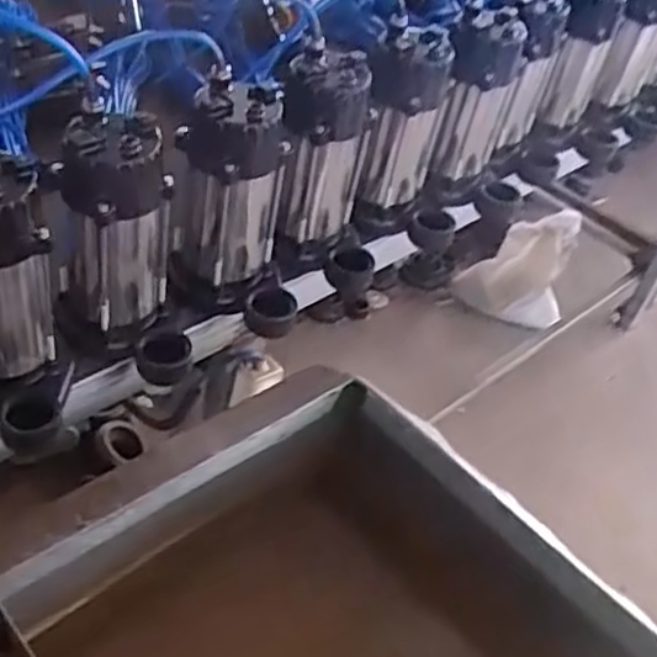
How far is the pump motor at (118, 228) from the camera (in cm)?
80.7
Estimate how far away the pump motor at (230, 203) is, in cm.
86.3
